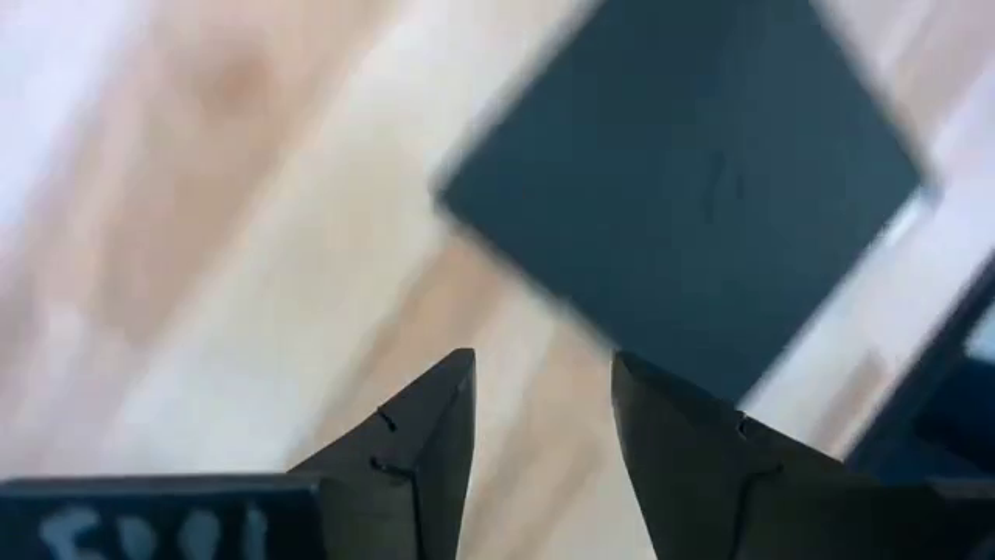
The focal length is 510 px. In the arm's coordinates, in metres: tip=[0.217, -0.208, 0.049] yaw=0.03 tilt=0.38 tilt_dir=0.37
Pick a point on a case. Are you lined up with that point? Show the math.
Case: pixel (684, 187)
Spot straight below the gripper: (471, 307)
Error right in the picture: about 0.078 m
Error up in the picture: about 0.038 m
Picture right, in the arm's axes = (cos(yaw), sin(yaw)) = (cos(0.03), sin(0.03)) = (1.000, 0.030)
Picture up, in the arm's axes = (-sin(yaw), cos(yaw)) = (-0.030, 1.000)
Move = error right * picture right + error up * picture up = 0.078 * (1.000, 0.030) + 0.038 * (-0.030, 1.000) = (0.077, 0.040) m
New position = tip + move = (0.217, -0.208) + (0.077, 0.040) = (0.294, -0.168) m
Length of the move = sqrt(0.077^2 + 0.040^2) = 0.087 m
Lined up (within 0.02 m)? 0.087 >= 0.02, so no
